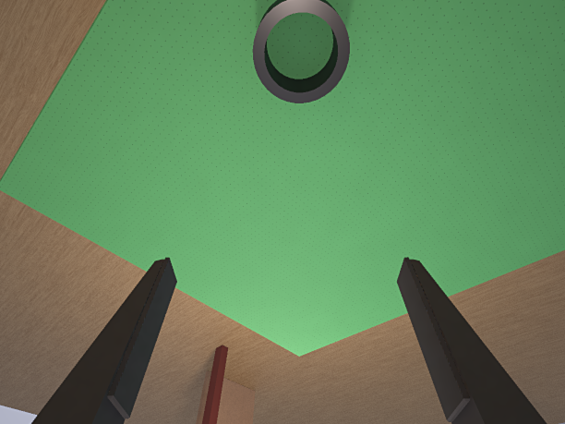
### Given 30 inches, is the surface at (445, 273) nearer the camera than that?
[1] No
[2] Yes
2

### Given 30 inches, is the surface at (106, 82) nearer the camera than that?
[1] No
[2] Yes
2

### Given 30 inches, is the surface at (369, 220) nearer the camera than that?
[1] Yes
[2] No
1

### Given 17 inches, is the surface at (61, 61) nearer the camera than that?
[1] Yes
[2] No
2

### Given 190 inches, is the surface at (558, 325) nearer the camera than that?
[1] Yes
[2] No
1

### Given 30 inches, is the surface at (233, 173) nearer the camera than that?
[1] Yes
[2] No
1

